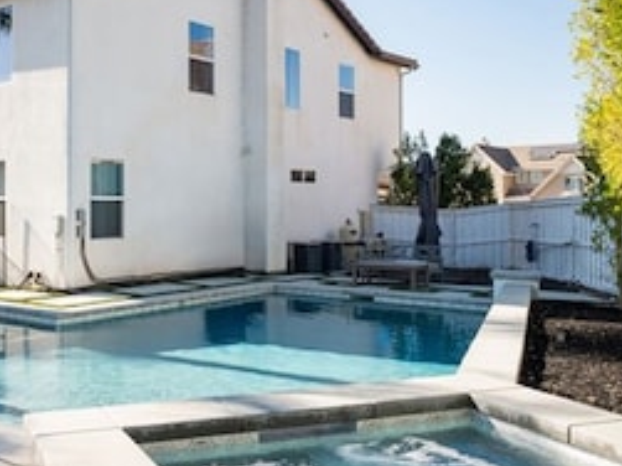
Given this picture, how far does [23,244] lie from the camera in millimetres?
14417

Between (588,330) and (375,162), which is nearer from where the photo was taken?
(588,330)

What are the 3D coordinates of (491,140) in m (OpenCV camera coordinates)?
(16.22, -8.86, 76.17)

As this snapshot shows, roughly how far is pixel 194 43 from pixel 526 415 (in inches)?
502

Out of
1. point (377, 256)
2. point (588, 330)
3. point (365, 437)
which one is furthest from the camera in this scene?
point (377, 256)

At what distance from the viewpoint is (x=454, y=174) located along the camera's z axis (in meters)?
26.6

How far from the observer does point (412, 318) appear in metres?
13.5

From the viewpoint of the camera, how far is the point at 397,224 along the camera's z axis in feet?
71.8

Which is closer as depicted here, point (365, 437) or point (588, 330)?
point (365, 437)

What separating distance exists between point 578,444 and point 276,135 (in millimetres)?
12899

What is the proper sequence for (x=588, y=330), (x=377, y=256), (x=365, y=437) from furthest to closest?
(x=377, y=256)
(x=588, y=330)
(x=365, y=437)

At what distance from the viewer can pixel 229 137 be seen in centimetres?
1758

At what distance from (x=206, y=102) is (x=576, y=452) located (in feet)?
42.1

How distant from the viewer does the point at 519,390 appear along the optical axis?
22.4ft

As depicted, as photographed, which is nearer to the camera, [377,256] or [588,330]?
[588,330]

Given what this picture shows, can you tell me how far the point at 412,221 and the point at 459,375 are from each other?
1409 cm

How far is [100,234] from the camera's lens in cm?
1480

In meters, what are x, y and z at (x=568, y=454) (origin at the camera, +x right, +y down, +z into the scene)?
(1.71, 1.54, 5.77)

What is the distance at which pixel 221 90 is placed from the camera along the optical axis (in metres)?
17.4

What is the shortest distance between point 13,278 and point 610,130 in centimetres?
1076

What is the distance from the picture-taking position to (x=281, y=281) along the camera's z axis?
16.8 metres

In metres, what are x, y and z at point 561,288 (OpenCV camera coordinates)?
(4.88, 1.12, 16.82)

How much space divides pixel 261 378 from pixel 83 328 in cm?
424
